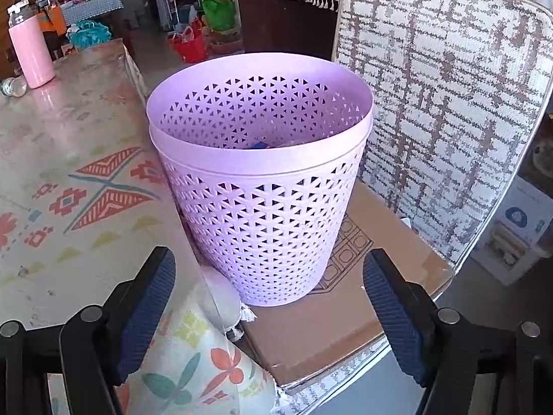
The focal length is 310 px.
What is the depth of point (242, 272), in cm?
31.3
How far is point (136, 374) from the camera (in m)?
0.12
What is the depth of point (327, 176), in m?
0.23
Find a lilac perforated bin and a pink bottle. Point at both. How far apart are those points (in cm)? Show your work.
Lilac perforated bin: pixel (264, 213), depth ≈ 23.9 cm
Pink bottle: pixel (25, 29), depth ≈ 41.3 cm
Offset across the image ≈ 55.3 cm
Depth offset = 41.3 − 23.9 = 17.4 cm
Straight-line distance = √(offset across the image² + depth offset²) = √(55.3² + 17.4²) = 58.0 cm
